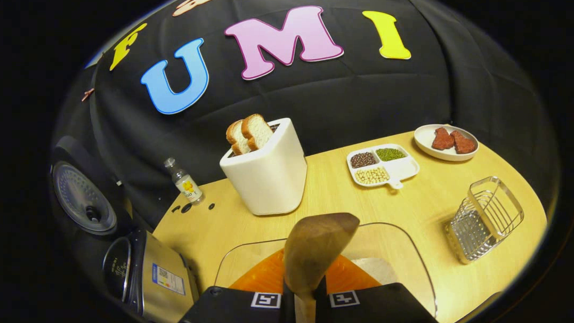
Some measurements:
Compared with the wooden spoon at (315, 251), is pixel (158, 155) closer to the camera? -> No.
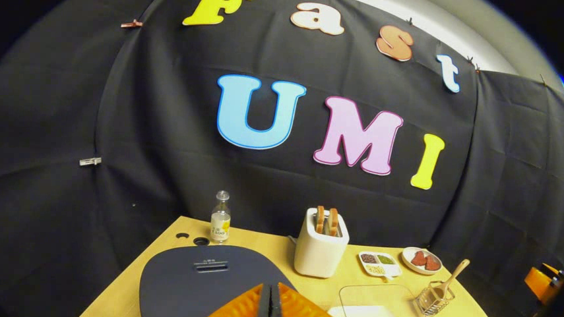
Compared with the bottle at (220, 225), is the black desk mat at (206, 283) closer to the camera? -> Yes.
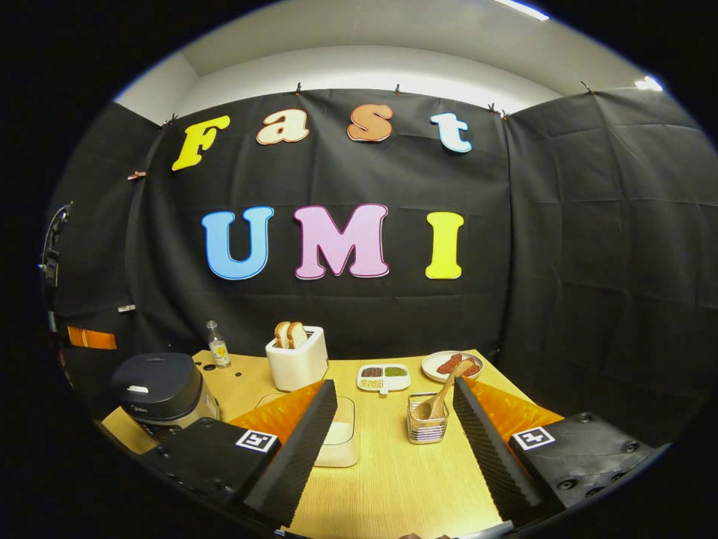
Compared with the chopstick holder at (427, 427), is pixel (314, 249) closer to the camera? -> No.
